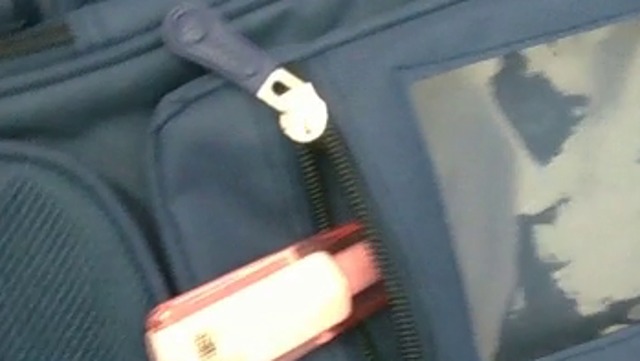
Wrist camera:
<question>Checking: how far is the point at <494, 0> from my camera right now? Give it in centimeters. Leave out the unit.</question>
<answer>21.9</answer>
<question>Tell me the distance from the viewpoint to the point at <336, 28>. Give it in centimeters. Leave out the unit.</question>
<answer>21.5</answer>
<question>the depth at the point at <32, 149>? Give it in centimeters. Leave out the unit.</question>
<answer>18.9</answer>
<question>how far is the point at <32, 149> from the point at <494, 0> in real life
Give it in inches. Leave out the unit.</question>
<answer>5.0</answer>
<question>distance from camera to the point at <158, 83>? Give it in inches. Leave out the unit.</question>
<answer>8.1</answer>
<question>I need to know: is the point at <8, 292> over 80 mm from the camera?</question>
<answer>Yes</answer>
